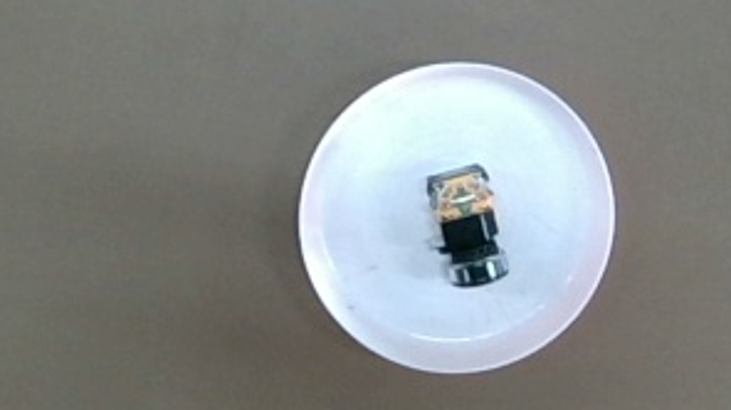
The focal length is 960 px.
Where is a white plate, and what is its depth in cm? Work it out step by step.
Location: (438, 117)
Endpoints: (300, 218), (613, 218)
Apparent size = 613 - 300 = 313 px
Actual size: about 18.3 cm
Depth = focal length * actual size / apparent size = 960 * 18.3 / 313 = 56.1 cm
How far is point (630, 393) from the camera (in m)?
0.595
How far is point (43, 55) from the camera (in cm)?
55.6
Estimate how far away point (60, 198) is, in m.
0.567
